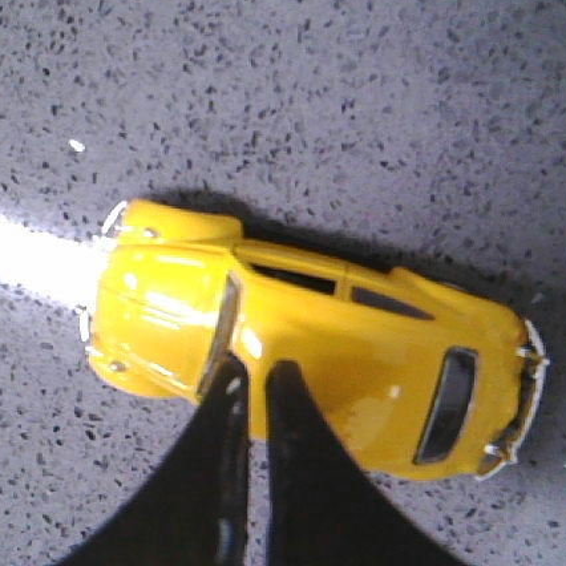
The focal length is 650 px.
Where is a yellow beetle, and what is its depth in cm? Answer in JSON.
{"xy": [423, 372], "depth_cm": 13.8}
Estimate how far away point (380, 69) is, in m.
0.168
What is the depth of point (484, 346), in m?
0.145
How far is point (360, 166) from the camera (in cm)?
17.0
